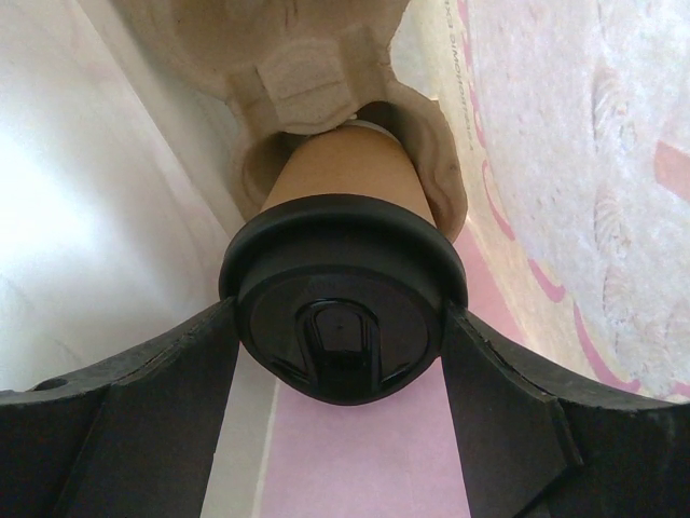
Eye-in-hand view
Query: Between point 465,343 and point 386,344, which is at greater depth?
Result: point 386,344
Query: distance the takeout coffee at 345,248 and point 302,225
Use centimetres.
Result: 1.6 cm
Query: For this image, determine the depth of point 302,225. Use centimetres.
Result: 13.0 cm
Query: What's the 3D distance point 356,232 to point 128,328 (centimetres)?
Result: 14.2 cm
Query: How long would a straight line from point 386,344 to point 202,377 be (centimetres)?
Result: 6.0 cm
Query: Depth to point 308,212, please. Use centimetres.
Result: 12.8 cm
